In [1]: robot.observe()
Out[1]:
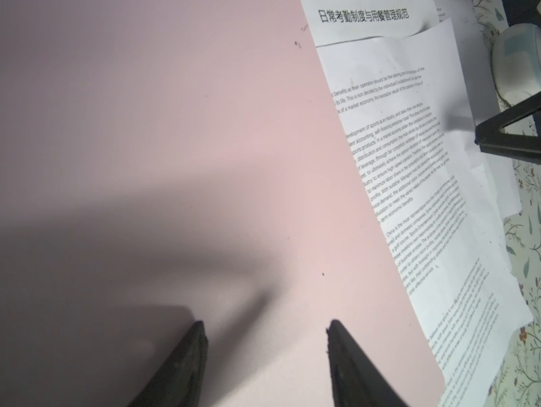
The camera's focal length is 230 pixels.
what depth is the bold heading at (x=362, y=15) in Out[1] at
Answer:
Approximately 179mm.
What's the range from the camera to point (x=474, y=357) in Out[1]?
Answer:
Approximately 202mm.
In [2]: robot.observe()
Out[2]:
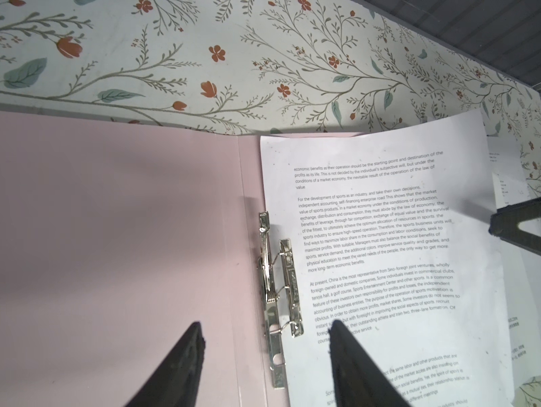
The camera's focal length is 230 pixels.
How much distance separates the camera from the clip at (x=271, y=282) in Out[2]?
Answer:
Approximately 192mm.
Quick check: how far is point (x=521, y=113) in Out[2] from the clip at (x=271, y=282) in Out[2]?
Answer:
Approximately 615mm.
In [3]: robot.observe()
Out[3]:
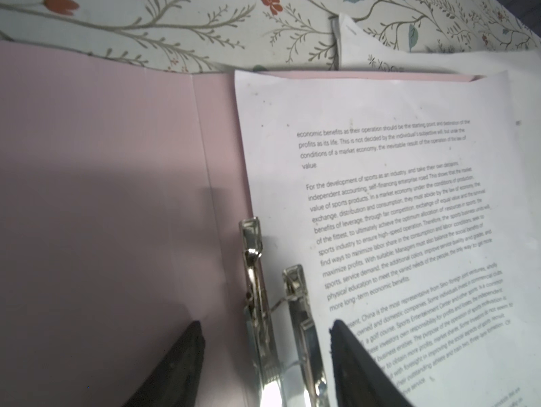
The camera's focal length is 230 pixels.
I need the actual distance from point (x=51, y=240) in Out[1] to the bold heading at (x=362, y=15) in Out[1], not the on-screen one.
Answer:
Approximately 232mm.
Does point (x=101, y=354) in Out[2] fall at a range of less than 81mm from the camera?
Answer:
No.
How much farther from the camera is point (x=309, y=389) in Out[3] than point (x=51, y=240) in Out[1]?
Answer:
27mm.
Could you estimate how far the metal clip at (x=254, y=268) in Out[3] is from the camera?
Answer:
Approximately 103mm.
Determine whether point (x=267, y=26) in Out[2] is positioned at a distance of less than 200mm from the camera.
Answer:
No.
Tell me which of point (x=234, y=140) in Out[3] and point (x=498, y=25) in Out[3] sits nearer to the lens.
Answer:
Point (x=234, y=140) in Out[3].
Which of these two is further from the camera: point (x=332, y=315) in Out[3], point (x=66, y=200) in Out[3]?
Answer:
Point (x=332, y=315) in Out[3].
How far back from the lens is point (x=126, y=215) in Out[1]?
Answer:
Approximately 85mm.
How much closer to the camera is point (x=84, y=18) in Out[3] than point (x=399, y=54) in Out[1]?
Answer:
103mm.
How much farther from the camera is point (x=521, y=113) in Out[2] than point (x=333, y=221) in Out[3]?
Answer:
331mm.
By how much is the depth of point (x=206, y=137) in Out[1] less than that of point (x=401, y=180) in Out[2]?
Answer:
168mm.
